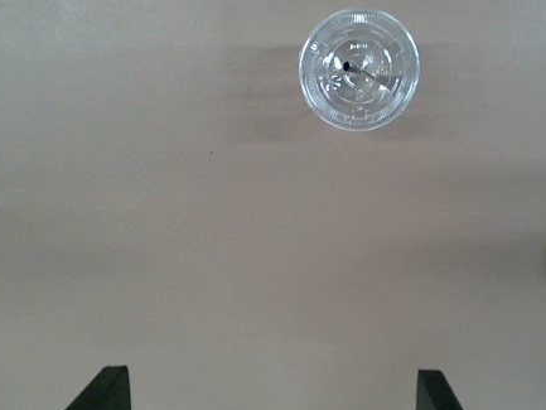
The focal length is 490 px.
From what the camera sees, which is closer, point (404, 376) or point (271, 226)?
point (271, 226)

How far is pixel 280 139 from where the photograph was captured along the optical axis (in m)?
0.556

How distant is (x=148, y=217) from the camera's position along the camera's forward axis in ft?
1.950

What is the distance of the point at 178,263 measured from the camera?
60.8 cm

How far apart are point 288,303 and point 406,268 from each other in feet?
0.503

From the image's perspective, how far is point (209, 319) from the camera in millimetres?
627

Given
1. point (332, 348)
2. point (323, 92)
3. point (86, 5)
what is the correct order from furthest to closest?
point (332, 348), point (86, 5), point (323, 92)

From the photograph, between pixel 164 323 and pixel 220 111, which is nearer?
pixel 220 111

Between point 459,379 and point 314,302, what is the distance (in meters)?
0.222

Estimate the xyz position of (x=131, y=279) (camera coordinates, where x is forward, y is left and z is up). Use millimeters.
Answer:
(619, 174, -92)

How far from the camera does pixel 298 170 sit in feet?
1.851

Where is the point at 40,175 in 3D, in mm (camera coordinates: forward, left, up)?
(590, 270, 34)

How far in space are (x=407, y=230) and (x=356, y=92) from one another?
0.759 ft

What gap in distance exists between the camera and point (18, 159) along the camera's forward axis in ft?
1.926

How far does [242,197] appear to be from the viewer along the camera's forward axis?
578 mm

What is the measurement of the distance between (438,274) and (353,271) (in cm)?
10.4

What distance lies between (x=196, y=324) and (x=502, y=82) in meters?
0.466

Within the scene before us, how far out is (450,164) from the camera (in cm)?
54.8

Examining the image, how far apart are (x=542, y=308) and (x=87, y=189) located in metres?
0.576

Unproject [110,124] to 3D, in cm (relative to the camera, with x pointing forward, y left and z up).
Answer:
(56.6, 18.3, 9.1)

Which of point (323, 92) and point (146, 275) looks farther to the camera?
point (146, 275)

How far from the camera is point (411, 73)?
1.293 ft

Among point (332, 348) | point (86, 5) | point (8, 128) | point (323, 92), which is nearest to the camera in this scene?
point (323, 92)
